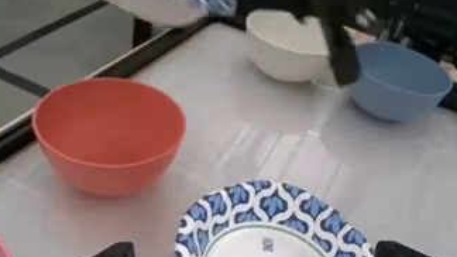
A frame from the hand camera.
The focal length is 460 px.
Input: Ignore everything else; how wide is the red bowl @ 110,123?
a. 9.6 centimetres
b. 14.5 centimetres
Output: b
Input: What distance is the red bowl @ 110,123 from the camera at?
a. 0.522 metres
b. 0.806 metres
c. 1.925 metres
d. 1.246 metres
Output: a
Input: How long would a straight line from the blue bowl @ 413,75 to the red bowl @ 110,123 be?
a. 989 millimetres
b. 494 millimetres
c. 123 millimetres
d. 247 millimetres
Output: b
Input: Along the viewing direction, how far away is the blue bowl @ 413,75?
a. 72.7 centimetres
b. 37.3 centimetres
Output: a
